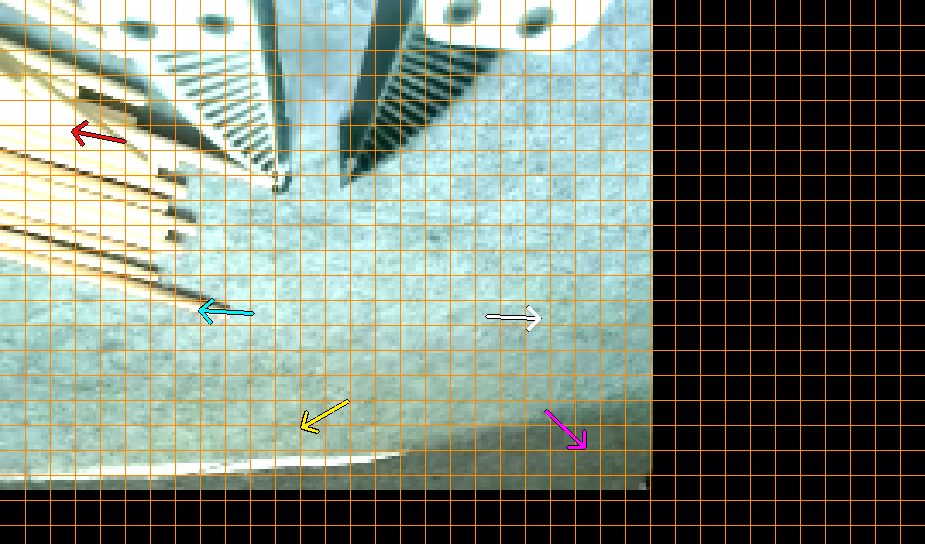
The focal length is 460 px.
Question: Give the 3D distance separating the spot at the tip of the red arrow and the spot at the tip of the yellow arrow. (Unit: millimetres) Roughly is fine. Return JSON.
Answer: {"value_mm": 231}

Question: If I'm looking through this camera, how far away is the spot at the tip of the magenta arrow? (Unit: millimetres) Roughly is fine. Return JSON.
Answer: {"value_mm": 419}

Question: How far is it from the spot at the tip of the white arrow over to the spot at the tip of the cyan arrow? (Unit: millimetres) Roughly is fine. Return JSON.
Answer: {"value_mm": 211}

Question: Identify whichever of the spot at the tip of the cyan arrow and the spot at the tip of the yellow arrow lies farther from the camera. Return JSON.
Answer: {"value": "spot at the tip of the yellow arrow"}

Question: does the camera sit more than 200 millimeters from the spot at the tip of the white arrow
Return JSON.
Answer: {"value": true}

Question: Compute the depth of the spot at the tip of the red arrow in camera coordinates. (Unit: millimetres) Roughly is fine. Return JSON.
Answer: {"value_mm": 169}

